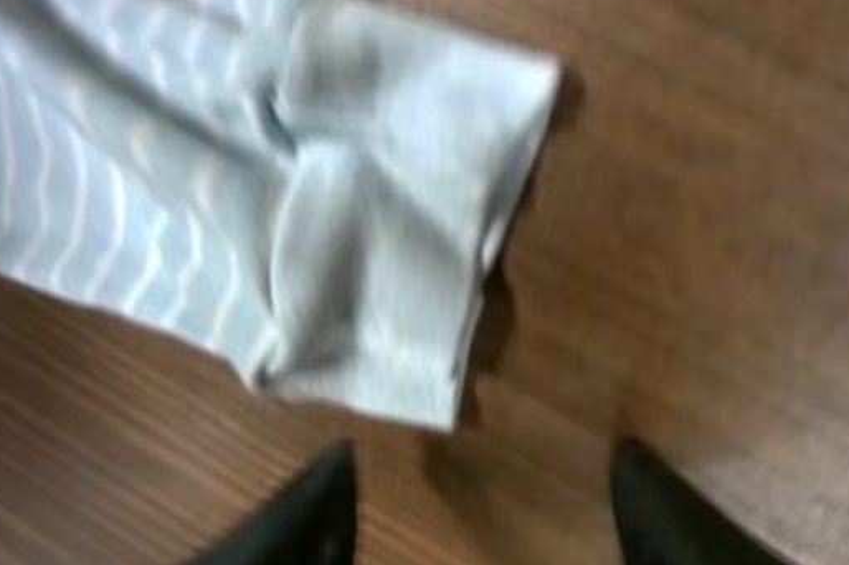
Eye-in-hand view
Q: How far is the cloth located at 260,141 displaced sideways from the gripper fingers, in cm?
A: Just about 4.2 centimetres left.
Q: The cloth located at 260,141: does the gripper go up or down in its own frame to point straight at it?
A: It's up.
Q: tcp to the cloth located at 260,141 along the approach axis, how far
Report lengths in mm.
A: Roughly 24 millimetres ahead of the tips.
